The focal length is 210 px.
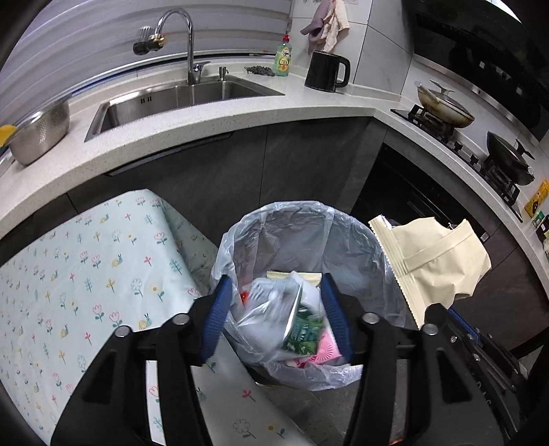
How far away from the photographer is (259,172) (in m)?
0.599

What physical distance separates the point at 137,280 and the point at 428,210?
3.037 ft

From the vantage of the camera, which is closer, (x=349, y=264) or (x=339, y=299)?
(x=339, y=299)

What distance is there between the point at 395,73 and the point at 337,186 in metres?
0.761

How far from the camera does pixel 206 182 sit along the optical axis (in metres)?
0.506

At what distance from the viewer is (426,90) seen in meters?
0.497

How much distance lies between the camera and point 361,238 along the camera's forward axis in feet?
1.031

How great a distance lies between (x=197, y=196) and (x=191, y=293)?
35.0 cm

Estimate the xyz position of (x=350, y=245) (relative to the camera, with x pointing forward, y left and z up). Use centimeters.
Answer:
(33.7, -12.7, -3.9)

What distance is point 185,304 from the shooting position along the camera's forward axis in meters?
0.203

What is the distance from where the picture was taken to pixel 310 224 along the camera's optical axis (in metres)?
0.340

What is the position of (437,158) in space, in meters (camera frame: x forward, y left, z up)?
(0.558, -0.575, 0.226)

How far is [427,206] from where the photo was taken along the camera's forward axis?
68.7cm

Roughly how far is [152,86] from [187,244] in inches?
27.70

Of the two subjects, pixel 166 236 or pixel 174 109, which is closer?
pixel 166 236

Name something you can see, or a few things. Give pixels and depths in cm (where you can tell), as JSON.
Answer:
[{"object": "hob", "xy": [433, 123], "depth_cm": 71.1}, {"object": "floral cloth", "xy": [86, 275]}, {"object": "clear plastic bag", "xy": [274, 219]}, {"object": "metal colander", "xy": [41, 130]}, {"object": "sink", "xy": [178, 99], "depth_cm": 67.8}, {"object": "black kettle", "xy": [325, 71], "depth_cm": 64.2}]

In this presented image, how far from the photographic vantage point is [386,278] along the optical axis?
263mm

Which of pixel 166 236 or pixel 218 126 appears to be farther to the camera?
pixel 218 126
